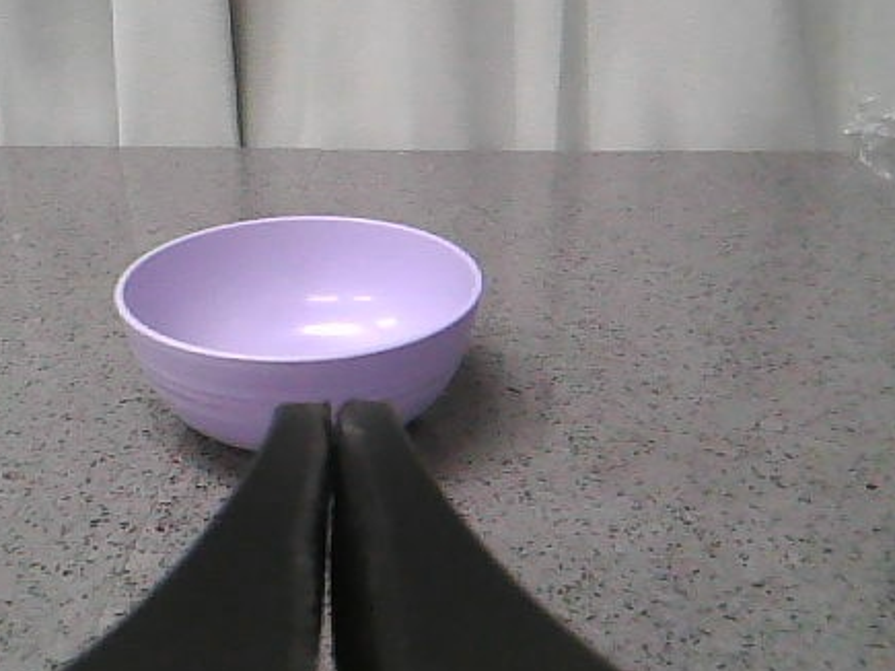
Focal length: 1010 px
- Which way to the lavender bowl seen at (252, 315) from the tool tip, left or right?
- The lateral correction needed for the lavender bowl seen at (252, 315) is to the left.
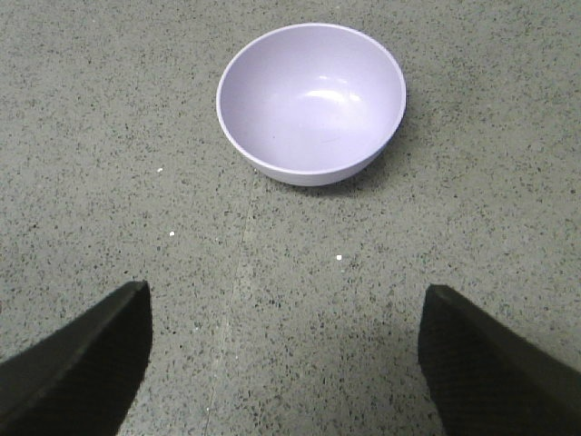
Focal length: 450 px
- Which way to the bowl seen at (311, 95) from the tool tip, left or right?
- The lateral correction needed for the bowl seen at (311, 95) is to the right.
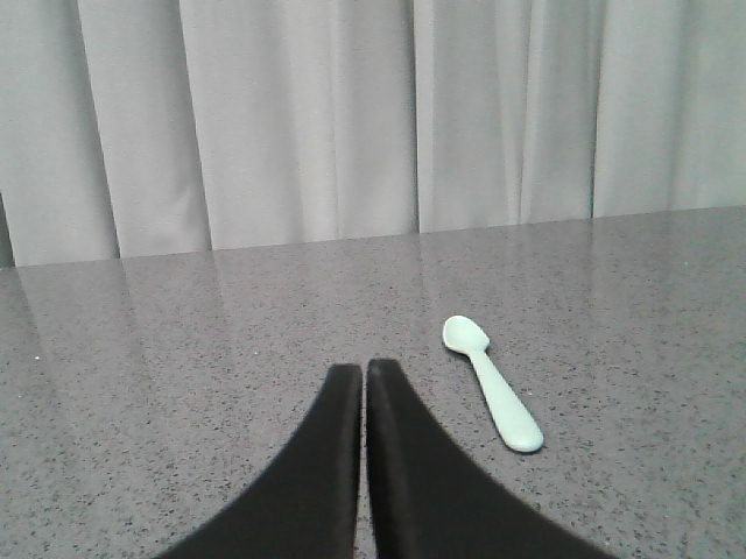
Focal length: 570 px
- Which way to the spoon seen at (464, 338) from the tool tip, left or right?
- The lateral correction needed for the spoon seen at (464, 338) is to the right.
